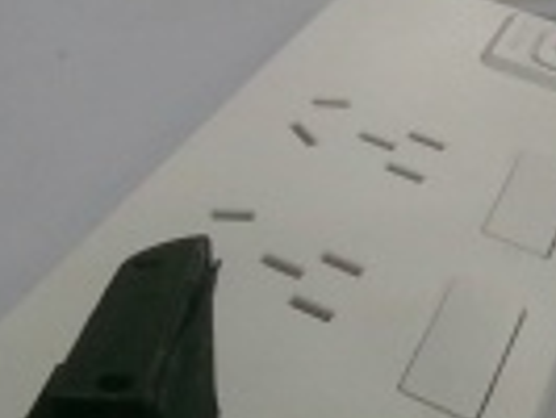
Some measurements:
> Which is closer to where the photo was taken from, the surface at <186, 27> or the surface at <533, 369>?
the surface at <533, 369>
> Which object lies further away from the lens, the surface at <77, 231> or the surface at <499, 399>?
the surface at <77, 231>
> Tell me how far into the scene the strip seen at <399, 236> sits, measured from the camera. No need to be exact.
7 inches
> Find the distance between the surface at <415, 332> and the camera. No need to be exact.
6 inches
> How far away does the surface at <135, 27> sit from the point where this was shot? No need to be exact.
10 inches
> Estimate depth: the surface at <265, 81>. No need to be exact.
8 inches
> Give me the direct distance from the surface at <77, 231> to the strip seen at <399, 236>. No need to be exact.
3 inches
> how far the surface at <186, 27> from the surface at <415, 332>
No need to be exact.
6 inches
